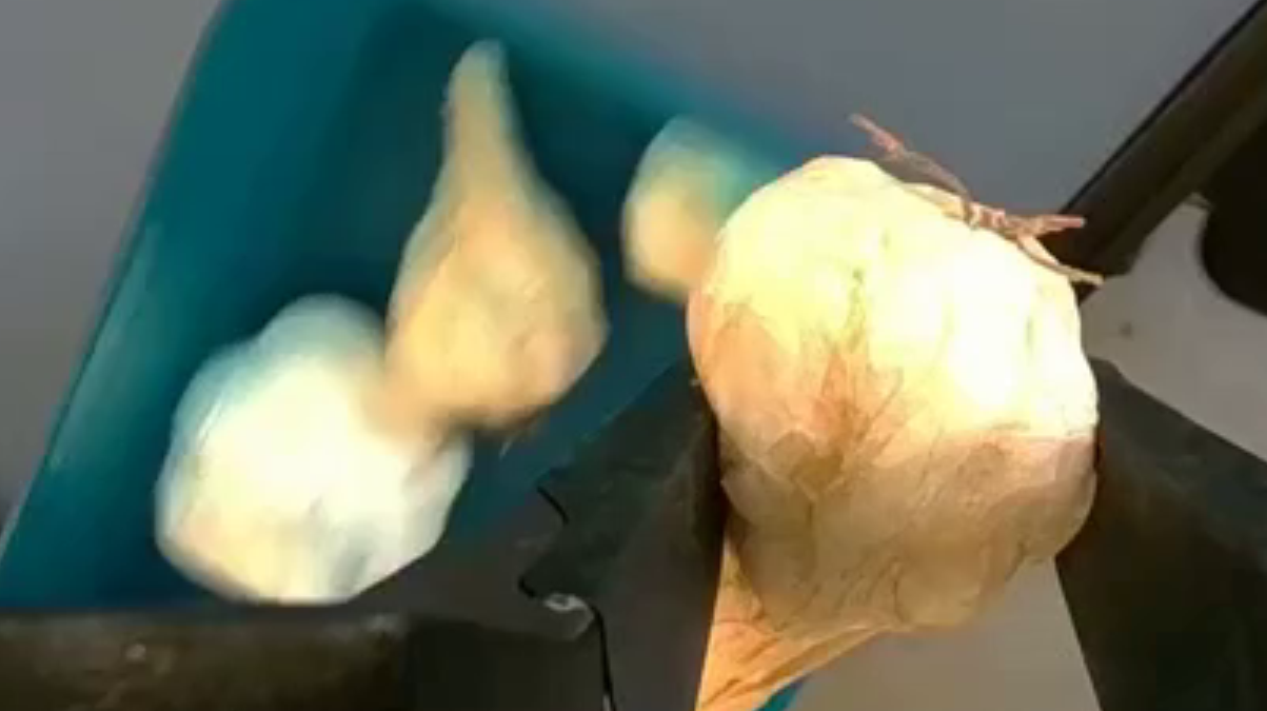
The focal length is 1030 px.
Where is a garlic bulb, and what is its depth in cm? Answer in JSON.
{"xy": [895, 374], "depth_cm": 8.4}
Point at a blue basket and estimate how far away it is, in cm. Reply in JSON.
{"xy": [298, 156], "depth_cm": 18.8}
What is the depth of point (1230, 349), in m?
0.266
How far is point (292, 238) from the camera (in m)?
0.197
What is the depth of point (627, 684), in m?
0.073
